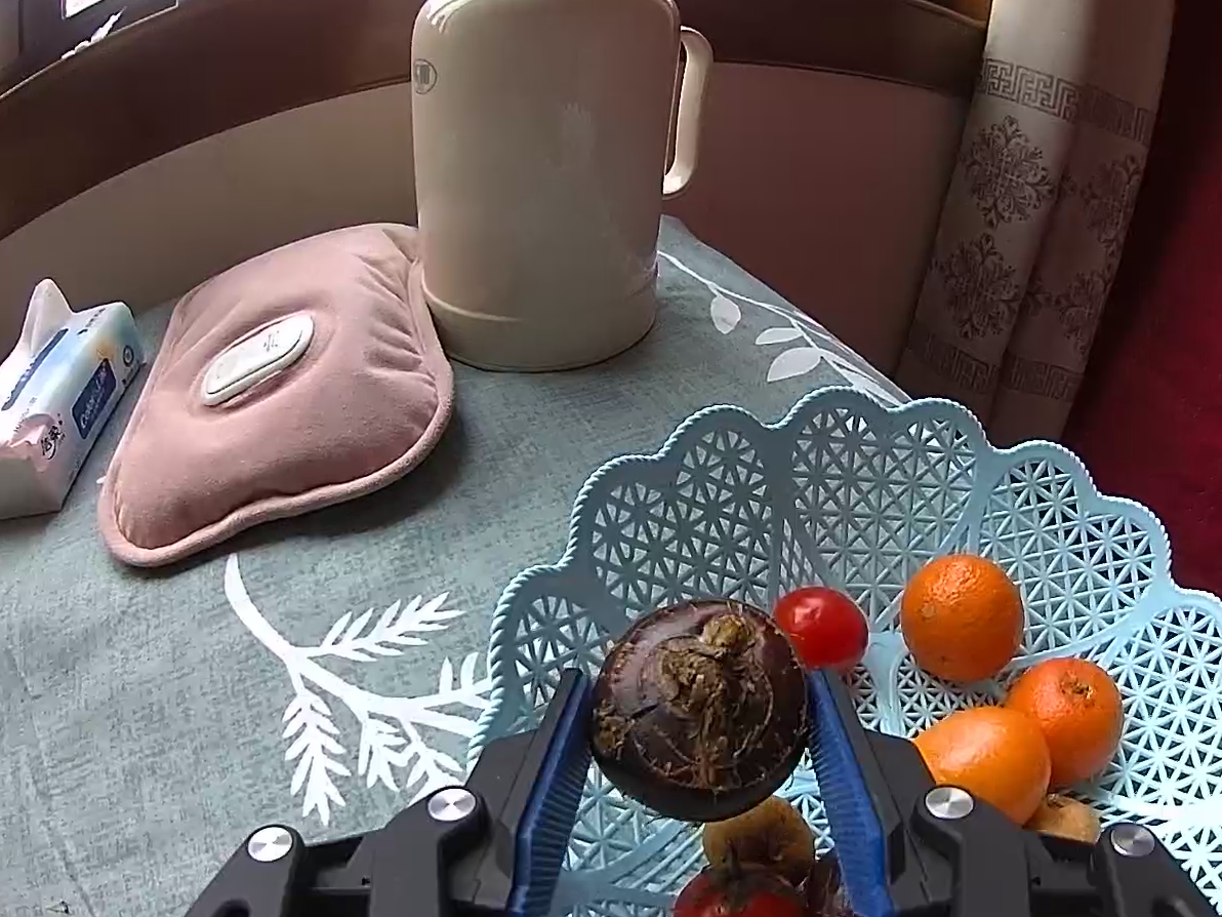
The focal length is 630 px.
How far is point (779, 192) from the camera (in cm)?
61.4
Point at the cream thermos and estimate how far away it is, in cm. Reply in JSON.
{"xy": [543, 112], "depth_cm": 20.7}
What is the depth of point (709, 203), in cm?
58.0
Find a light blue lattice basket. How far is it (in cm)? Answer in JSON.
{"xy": [962, 481], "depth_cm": 20.3}
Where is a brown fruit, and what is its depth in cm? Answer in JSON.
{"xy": [758, 834], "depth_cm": 13.2}
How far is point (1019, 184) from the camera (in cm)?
61.3
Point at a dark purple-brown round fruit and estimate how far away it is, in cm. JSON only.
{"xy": [699, 710], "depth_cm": 10.4}
